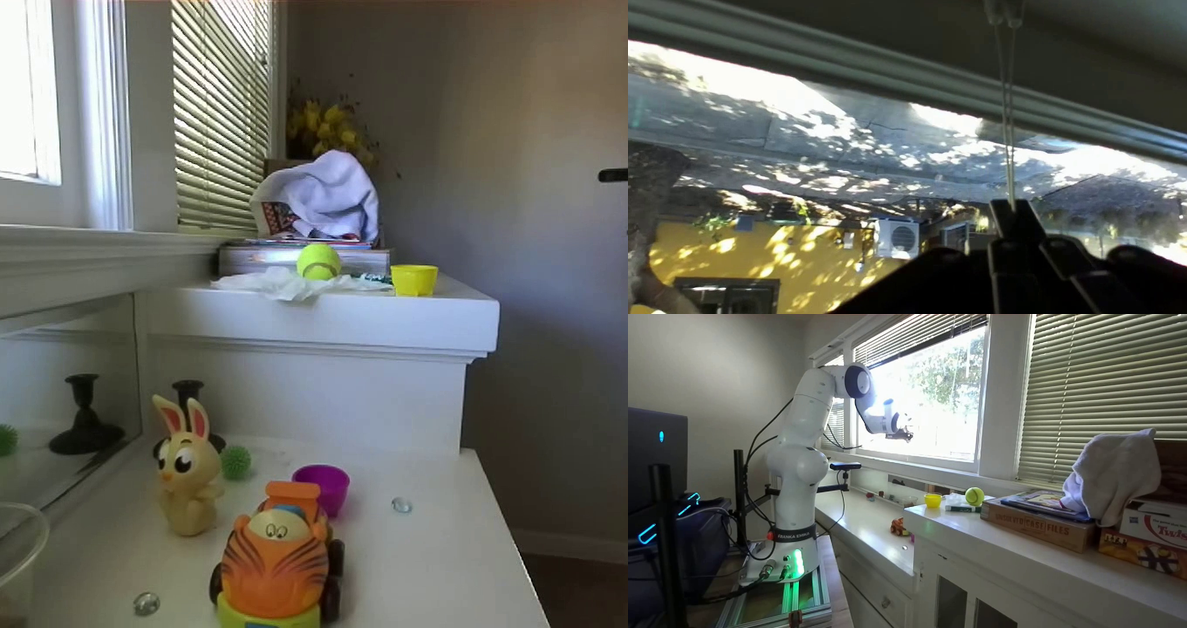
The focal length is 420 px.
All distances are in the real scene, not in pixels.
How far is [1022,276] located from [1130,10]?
19.4 cm

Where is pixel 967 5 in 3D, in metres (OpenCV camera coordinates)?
(0.032, -0.079, 0.221)

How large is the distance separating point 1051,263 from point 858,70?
130 millimetres

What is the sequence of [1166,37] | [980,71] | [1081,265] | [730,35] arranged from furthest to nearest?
[1166,37], [980,71], [730,35], [1081,265]

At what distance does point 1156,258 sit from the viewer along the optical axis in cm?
11.3

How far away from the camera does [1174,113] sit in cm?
27.2

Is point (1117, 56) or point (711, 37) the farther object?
point (1117, 56)

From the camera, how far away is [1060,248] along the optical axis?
12.2cm

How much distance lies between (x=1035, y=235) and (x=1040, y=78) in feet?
0.401

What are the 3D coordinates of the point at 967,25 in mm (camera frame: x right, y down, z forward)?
(31, -67, 217)

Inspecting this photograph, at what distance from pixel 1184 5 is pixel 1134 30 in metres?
0.028

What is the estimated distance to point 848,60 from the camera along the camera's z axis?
7.85 inches

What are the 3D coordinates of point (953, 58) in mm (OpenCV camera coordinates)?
(23, -48, 207)

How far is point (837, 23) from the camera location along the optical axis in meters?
0.193

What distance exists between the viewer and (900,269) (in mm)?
115

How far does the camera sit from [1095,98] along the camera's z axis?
24.3 centimetres

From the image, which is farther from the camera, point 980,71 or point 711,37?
point 980,71

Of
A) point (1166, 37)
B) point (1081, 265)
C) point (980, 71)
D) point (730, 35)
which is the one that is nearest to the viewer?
point (1081, 265)

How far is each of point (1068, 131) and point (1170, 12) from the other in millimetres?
85

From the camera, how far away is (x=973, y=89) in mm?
218

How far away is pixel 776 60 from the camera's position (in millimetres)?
195

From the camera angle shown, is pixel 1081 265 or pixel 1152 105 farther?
pixel 1152 105

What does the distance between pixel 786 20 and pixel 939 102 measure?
0.084 m
